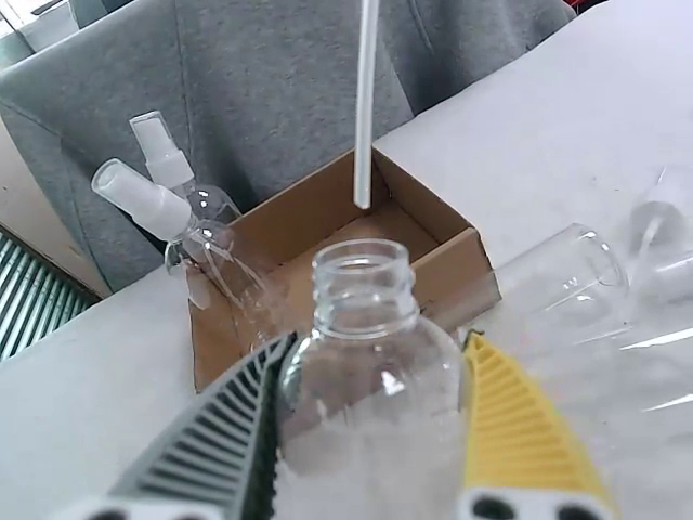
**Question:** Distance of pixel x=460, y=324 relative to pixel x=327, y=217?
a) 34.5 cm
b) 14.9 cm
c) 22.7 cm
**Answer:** b

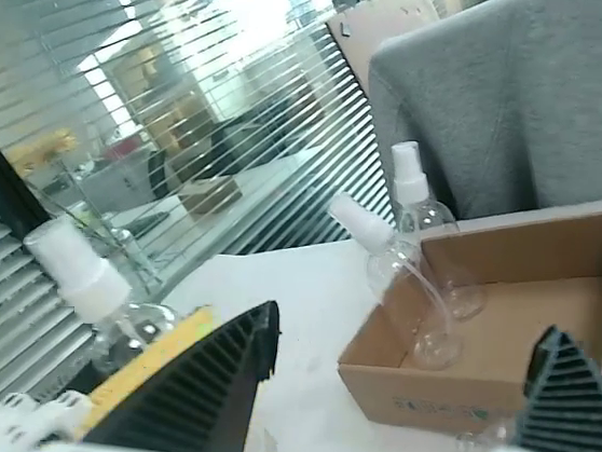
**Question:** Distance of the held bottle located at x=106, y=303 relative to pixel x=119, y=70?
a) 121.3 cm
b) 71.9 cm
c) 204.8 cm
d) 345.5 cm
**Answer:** b

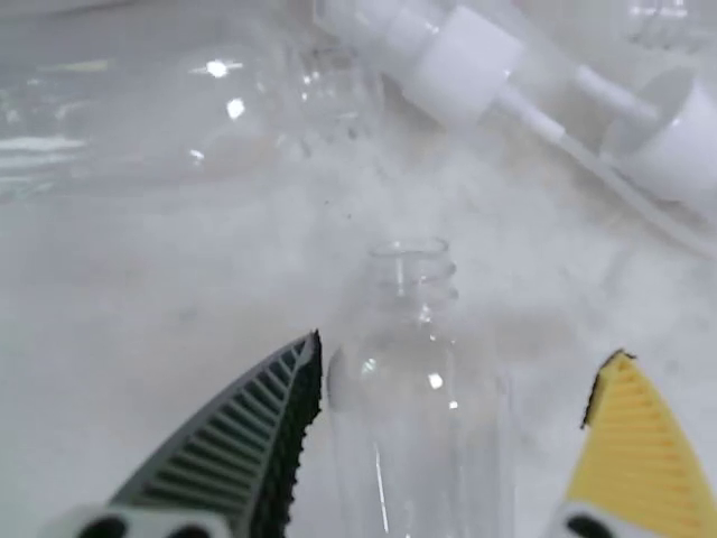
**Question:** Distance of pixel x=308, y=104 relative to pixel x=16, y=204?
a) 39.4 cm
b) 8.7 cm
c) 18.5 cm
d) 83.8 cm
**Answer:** b

